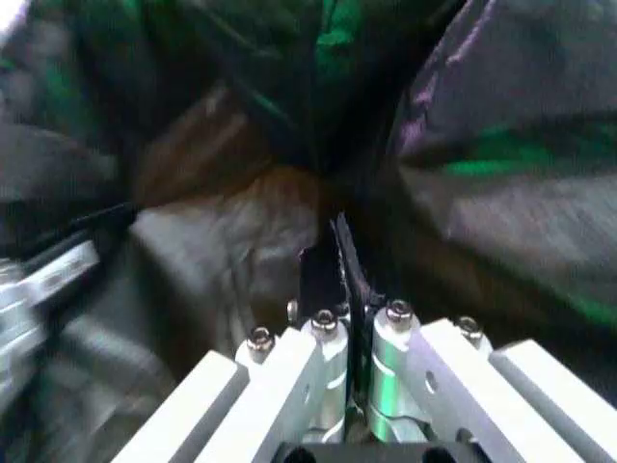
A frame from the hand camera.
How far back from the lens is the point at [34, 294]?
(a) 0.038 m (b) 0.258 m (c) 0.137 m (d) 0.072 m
(c) 0.137 m
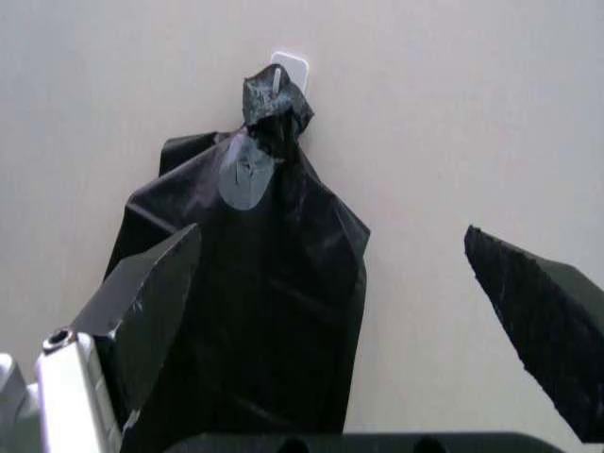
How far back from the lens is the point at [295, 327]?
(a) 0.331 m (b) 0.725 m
(a) 0.331 m
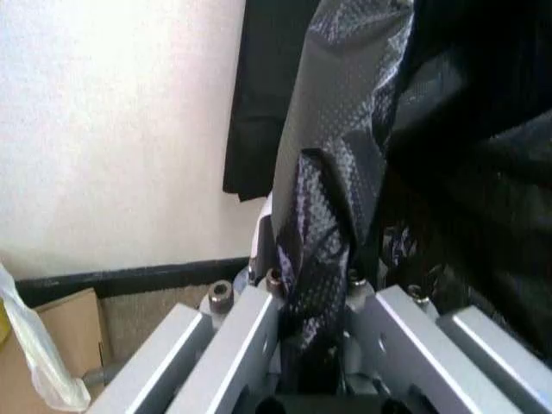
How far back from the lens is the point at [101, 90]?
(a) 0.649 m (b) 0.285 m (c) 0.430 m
(b) 0.285 m
